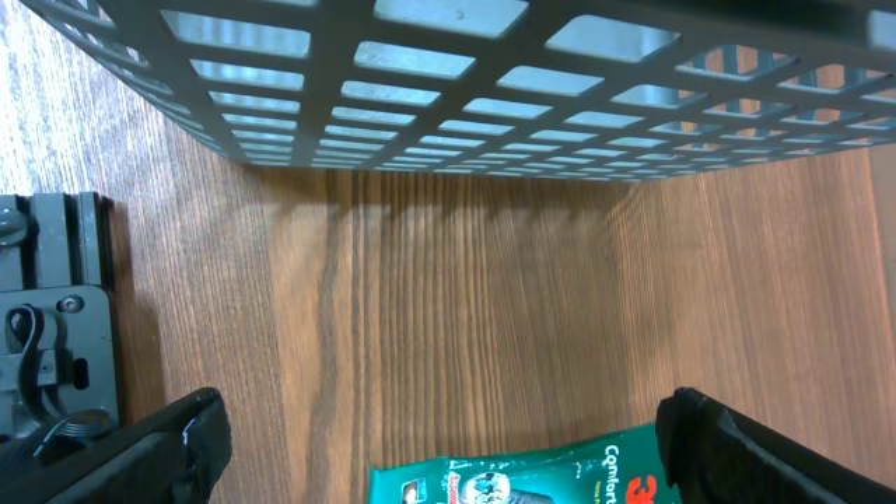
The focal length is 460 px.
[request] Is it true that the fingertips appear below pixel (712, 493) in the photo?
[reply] no
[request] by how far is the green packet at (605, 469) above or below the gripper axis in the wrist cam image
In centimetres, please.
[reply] down 22.8 cm
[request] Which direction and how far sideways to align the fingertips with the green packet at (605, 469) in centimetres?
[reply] right 12.0 cm
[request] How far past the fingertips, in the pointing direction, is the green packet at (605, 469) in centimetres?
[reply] approx. 16.6 cm
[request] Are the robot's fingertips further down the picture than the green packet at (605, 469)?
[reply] no
